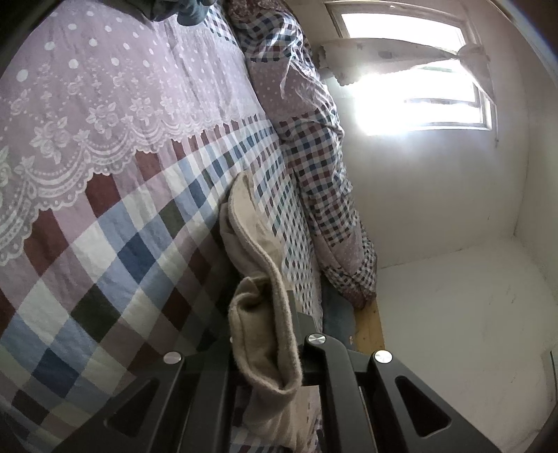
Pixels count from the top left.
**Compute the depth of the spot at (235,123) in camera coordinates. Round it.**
around 37cm

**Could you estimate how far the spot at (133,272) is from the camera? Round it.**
around 11cm

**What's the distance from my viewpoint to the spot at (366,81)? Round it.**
around 97cm

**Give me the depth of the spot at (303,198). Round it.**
around 88cm

